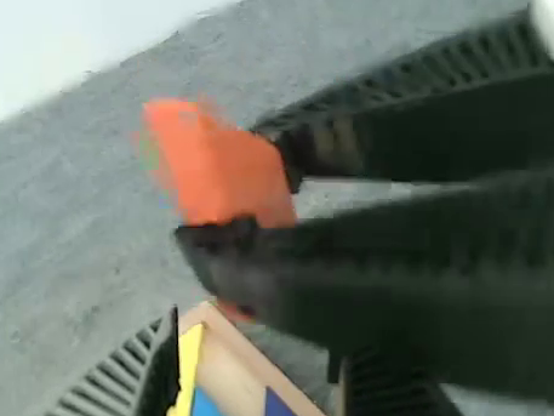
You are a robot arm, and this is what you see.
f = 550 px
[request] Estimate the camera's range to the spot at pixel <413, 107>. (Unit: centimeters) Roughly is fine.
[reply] 9 centimeters
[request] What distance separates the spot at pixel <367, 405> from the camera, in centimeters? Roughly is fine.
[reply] 9 centimeters
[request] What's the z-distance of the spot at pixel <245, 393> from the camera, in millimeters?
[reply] 237 millimeters
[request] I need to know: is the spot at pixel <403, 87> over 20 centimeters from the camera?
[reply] no
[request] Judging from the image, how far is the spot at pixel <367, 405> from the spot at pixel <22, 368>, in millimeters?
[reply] 243 millimeters
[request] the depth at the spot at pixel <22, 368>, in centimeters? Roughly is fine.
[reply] 28 centimeters
